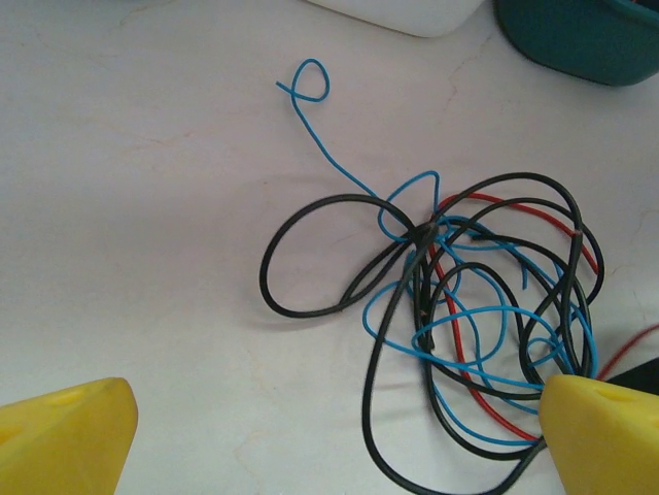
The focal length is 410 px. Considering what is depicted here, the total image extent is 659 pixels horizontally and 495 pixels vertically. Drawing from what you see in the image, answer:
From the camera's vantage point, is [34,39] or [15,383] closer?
[15,383]

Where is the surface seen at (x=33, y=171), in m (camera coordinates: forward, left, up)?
(0.164, 0.122, 0.031)

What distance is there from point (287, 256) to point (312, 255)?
1.2 centimetres

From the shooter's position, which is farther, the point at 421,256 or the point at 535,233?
the point at 535,233

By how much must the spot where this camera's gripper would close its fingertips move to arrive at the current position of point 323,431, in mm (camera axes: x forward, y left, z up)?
(80, 4, -44)

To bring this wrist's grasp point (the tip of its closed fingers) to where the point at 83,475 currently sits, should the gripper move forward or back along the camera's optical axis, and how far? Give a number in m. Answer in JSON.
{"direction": "back", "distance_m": 0.017}

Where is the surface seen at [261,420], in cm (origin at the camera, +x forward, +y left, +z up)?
(16.7, 2.9, -7.2)

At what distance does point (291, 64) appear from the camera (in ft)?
0.725

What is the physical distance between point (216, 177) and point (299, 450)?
12.5cm

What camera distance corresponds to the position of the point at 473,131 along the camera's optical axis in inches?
9.92

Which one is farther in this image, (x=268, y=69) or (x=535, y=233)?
(x=535, y=233)

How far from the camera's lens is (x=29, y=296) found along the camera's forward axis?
152mm

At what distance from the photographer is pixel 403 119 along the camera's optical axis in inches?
9.30

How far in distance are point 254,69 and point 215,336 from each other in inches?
5.43

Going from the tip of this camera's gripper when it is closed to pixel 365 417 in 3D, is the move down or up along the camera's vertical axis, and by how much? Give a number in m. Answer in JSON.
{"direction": "down", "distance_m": 0.039}

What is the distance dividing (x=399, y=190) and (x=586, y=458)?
0.525ft

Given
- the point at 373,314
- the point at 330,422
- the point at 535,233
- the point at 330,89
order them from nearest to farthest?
the point at 330,422 < the point at 373,314 < the point at 330,89 < the point at 535,233

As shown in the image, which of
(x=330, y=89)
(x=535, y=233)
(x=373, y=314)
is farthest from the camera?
(x=535, y=233)

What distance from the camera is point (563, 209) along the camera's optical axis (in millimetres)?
252

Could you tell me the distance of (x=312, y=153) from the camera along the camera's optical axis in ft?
0.689

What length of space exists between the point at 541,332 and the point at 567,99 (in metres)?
0.177

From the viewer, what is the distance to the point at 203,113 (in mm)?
196

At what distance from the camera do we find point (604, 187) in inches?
10.99

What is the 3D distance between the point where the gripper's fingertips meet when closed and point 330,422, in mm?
92

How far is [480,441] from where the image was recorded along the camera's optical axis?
0.196m

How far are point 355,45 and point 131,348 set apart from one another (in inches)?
7.94

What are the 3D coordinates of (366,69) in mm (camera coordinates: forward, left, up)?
(237, -21, 104)
